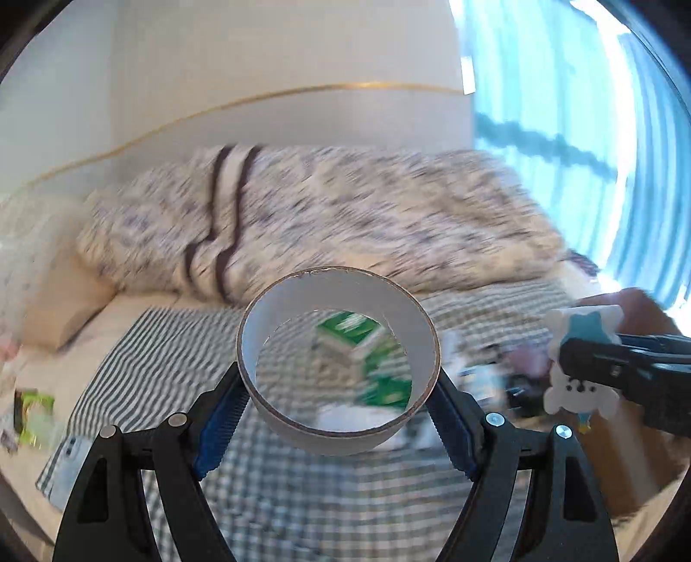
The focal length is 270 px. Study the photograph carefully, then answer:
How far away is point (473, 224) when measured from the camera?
571 mm

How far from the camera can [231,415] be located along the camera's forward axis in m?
0.09

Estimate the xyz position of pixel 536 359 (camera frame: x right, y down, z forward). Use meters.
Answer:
(0.329, 0.104, 0.336)

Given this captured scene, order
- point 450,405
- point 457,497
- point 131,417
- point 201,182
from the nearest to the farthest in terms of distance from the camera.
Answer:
point 450,405 → point 457,497 → point 131,417 → point 201,182

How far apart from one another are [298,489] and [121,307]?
728 mm

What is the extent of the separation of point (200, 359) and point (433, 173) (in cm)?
75.5

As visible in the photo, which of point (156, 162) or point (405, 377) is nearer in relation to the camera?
point (405, 377)

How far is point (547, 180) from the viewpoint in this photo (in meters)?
1.12

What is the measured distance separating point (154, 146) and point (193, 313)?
3.938ft

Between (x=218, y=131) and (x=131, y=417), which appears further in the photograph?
(x=218, y=131)

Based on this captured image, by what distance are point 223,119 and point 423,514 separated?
4.911 ft

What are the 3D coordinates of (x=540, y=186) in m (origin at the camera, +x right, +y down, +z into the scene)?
(1.237, -0.665, 1.152)

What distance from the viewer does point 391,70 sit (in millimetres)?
878

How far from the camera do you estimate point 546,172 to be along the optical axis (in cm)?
109.7

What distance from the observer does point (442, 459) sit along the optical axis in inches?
9.86

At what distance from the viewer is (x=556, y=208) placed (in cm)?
121.0

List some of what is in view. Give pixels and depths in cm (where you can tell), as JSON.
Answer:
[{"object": "checked cloth", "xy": [302, 497], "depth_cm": 23.1}, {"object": "white tape roll", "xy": [339, 435]}, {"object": "phone", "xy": [69, 458]}, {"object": "green packet", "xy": [37, 411]}]

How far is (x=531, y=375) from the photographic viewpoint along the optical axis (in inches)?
12.36
